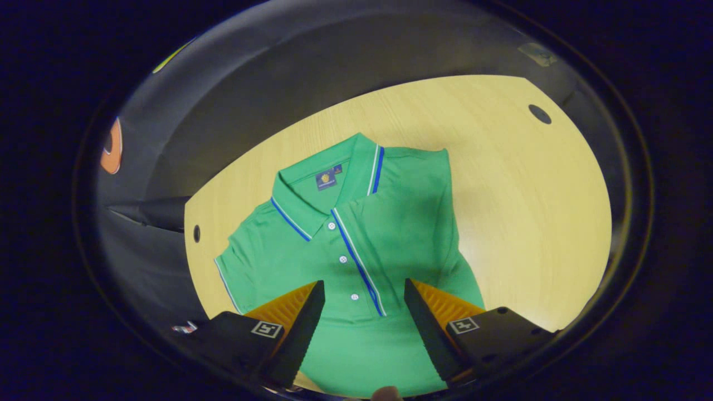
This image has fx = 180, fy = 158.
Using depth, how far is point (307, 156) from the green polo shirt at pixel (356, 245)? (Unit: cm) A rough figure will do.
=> Approx. 17 cm
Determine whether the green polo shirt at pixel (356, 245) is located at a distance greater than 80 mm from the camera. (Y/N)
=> Y
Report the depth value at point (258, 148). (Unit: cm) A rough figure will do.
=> Approx. 30 cm
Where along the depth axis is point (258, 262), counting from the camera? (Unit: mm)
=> Approx. 237 mm
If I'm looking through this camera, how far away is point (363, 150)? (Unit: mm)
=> Approx. 220 mm
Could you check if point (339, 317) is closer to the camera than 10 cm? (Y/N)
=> N
